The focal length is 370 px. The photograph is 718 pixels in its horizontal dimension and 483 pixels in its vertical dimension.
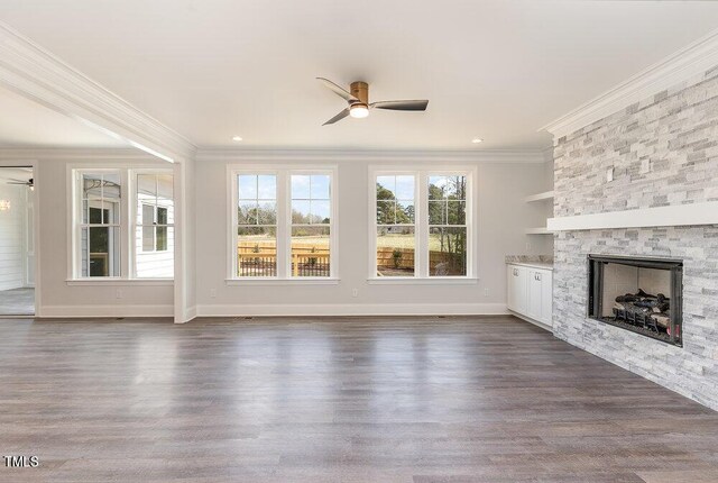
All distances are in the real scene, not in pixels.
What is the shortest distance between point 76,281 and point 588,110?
25.5 ft

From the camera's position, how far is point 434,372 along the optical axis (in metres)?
3.59

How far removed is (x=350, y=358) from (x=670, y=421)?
8.75ft

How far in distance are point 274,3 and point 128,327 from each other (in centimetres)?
502

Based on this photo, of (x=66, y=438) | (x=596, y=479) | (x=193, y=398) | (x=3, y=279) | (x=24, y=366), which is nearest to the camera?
(x=596, y=479)

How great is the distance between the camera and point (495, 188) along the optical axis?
245 inches

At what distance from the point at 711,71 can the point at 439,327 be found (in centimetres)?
388

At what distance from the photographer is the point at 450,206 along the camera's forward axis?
20.9 ft

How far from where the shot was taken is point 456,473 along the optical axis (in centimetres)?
208

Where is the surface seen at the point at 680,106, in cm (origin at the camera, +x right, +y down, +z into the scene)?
(272, -115, 313)

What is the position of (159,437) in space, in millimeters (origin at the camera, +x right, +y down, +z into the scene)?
(-1314, 1292, 2441)

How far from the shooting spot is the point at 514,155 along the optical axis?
6.20 metres

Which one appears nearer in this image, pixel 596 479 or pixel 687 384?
pixel 596 479

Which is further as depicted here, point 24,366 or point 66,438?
point 24,366

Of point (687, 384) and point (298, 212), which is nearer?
point (687, 384)

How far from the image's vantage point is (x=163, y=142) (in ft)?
16.5

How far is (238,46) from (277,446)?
9.32 feet

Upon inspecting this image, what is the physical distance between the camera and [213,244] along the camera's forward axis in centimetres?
614

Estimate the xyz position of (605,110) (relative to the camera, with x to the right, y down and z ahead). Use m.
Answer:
(2.63, -1.40, 3.95)

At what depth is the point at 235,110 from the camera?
420 centimetres

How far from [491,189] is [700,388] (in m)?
3.91

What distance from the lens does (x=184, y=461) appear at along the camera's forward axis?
7.20 ft

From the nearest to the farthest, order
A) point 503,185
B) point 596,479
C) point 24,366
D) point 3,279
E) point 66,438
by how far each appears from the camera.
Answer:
point 596,479, point 66,438, point 24,366, point 503,185, point 3,279
